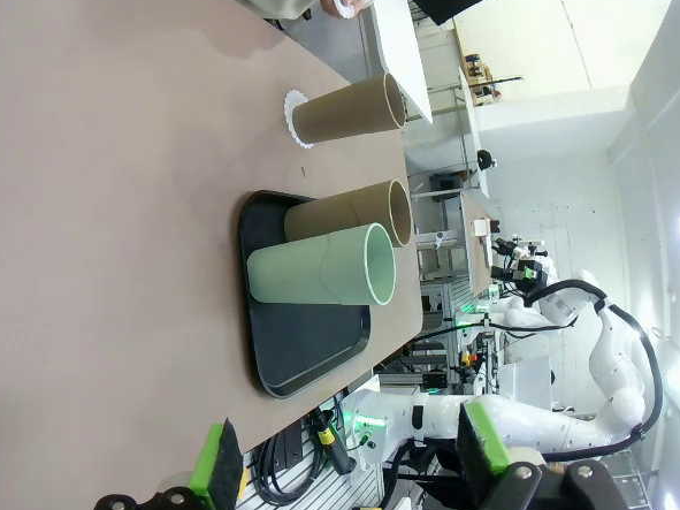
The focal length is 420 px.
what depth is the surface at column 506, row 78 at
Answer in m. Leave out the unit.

4.05

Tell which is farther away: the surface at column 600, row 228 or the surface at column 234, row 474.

surface at column 600, row 228

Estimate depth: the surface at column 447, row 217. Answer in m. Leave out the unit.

4.69

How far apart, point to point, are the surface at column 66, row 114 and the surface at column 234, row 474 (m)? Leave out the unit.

0.32

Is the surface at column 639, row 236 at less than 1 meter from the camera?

No.

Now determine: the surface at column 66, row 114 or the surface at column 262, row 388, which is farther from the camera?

surface at column 262, row 388

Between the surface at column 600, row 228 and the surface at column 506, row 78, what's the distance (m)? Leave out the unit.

2.24

